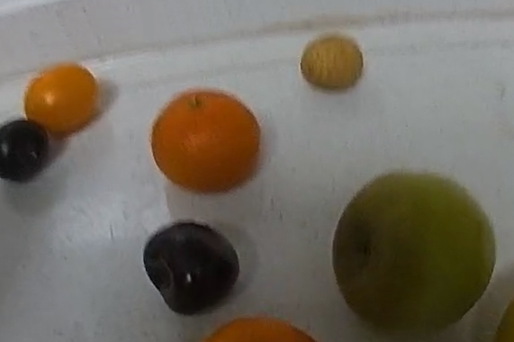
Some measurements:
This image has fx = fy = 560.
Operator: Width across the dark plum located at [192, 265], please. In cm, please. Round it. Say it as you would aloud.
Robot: Three centimetres
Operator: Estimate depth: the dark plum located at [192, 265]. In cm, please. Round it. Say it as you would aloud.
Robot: Seventeen centimetres
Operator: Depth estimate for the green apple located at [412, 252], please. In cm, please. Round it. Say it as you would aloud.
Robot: Fourteen centimetres
